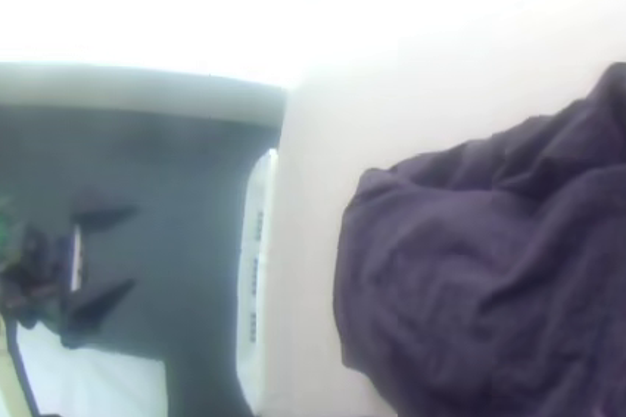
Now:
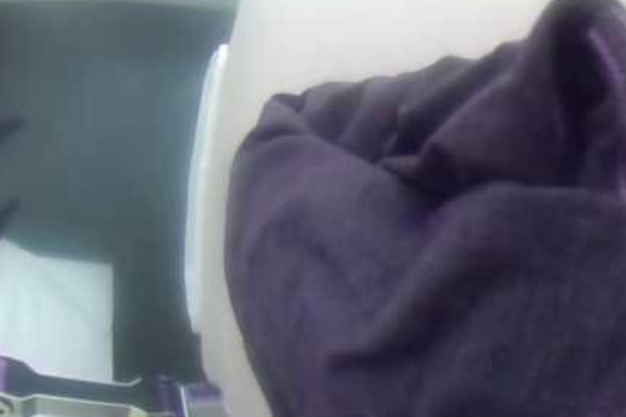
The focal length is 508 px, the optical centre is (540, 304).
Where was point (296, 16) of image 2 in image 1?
[382, 111]
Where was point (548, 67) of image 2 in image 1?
[608, 104]
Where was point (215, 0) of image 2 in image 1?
[258, 115]
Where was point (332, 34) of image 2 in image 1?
[427, 119]
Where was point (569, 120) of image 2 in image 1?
out of view
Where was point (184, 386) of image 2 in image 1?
out of view
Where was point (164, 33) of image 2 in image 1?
[206, 142]
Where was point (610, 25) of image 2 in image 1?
out of view
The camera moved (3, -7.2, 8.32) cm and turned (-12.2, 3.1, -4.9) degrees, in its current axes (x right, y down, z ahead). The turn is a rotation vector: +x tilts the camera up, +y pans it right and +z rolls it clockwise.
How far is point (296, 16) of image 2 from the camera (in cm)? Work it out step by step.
Match in image 1: (382, 111)
Lens distortion: too large to triangulate
Depth ≈ 31.0 cm
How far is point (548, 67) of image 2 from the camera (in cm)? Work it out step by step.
Match in image 1: (608, 104)
Lens distortion: too large to triangulate
Depth ≈ 10.5 cm
